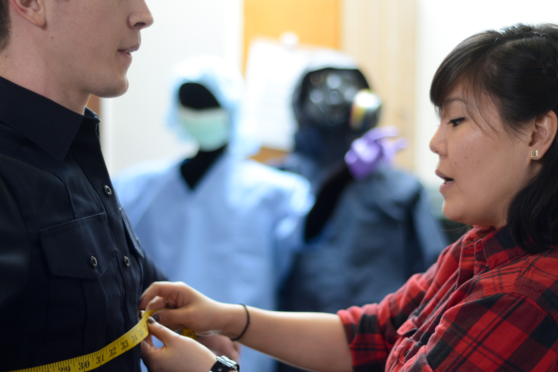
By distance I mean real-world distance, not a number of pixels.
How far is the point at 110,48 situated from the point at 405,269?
5.98ft

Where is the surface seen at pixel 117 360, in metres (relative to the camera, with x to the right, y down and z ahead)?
(-0.24, 0.25, 0.99)

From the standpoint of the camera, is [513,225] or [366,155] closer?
[513,225]

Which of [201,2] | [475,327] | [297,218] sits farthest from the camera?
[201,2]

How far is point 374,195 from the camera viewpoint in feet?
8.55

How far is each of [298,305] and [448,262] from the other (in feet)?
4.56

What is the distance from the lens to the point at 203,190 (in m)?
2.64

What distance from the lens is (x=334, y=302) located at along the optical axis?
2522mm

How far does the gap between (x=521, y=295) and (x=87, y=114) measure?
0.72m

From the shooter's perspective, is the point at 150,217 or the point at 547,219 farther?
the point at 150,217

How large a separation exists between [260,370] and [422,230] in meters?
0.80

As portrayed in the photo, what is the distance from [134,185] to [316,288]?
0.83 metres

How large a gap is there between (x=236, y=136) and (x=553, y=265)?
1.83m

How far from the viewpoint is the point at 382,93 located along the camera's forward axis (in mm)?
4078

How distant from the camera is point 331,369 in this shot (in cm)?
145

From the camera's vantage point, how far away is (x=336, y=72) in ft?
9.07

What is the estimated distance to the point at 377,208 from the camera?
2594 mm

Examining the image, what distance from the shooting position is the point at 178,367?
110cm

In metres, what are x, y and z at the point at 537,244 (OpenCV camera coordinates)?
(0.40, 0.09, 1.06)

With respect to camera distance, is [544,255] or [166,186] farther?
[166,186]

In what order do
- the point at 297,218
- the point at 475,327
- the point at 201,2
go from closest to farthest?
the point at 475,327
the point at 297,218
the point at 201,2

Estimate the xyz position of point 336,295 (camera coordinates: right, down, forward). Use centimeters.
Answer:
(21, 41, 253)

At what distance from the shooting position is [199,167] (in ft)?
8.78
